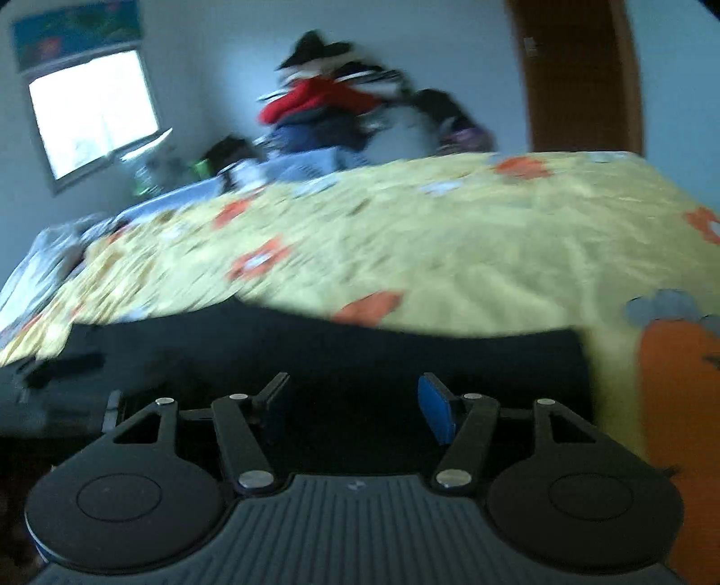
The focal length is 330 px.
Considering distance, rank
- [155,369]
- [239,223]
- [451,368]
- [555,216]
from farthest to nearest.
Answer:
[239,223] → [555,216] → [155,369] → [451,368]

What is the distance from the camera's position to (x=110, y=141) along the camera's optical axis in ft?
5.933

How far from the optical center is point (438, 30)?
1664 millimetres

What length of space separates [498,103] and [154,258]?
2270 mm

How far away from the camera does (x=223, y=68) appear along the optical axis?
221.9 centimetres

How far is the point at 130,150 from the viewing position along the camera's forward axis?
1961 millimetres

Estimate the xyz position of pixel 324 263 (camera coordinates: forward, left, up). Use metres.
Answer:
(0.372, 0.039, 0.043)

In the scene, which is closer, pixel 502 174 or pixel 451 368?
pixel 451 368

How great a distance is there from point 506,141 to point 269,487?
2506 millimetres

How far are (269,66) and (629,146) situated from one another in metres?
2.782

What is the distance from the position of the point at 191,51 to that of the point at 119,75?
745 mm

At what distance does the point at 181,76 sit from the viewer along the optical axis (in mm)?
2203

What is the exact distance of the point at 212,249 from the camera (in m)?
0.518

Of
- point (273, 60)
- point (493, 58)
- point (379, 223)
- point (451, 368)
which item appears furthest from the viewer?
point (273, 60)

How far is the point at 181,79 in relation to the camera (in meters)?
2.219

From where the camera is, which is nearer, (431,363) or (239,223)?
(431,363)

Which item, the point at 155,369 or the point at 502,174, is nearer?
the point at 155,369

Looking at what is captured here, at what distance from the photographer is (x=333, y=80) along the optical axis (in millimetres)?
1664

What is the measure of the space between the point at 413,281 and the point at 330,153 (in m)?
0.863

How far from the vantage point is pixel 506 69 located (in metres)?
1.698

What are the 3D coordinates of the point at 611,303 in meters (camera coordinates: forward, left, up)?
(0.200, -0.189, -0.002)

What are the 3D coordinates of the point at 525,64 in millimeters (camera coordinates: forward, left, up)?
(1593, -1088, 1562)

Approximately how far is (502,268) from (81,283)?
87.9 centimetres
